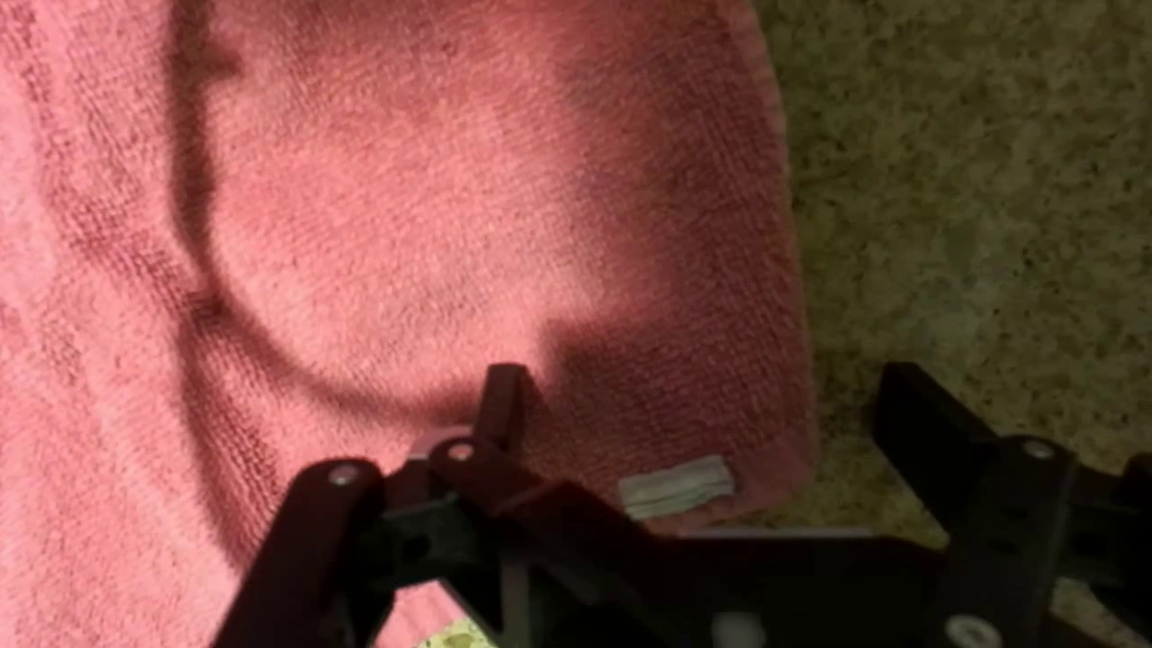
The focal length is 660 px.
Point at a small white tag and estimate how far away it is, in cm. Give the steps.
Pixel: (670, 491)
Endpoints: (623, 503), (731, 474)
Apparent size = sqrt((731 - 623)^2 + (503 - 474)^2) = 112 px
Real size: about 2.6 cm
Distance = focal length * real size / apparent size = 660 * 2.6 / 112 = 15.3 cm
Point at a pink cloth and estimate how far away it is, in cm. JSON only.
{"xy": [354, 196], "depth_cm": 15.0}
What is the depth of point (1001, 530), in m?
0.088
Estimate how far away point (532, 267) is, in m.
0.152
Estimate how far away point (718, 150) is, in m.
0.146
